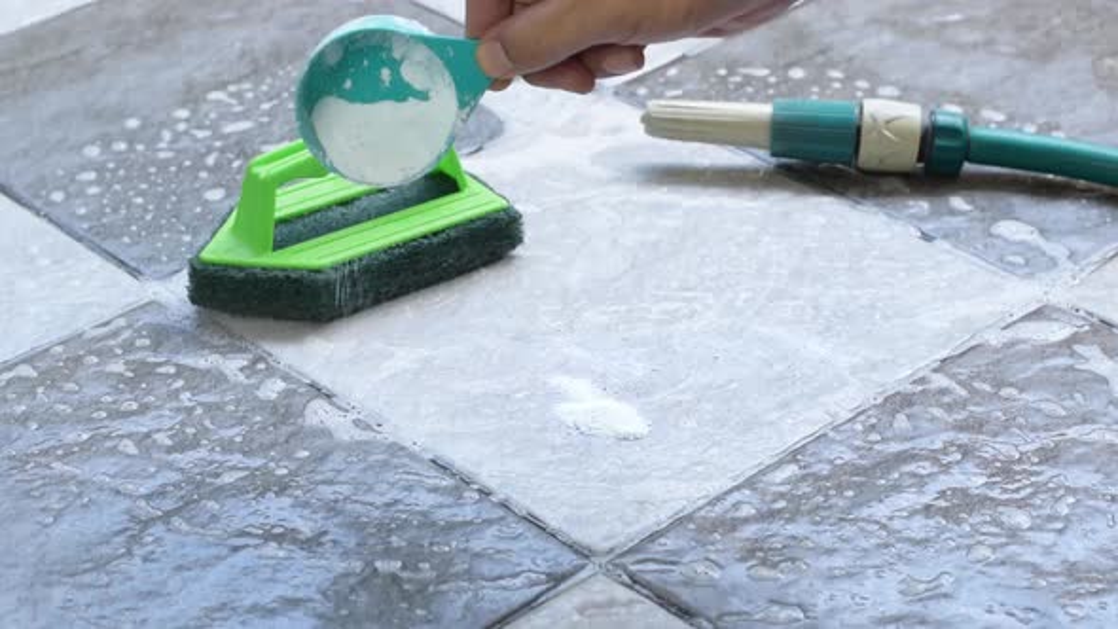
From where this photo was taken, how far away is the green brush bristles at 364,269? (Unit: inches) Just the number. 48.7
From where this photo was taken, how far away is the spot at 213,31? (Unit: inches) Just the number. 57.6
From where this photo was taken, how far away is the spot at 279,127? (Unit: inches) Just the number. 54.3
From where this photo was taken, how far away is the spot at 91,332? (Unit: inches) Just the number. 48.6
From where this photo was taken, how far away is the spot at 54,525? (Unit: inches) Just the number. 44.4
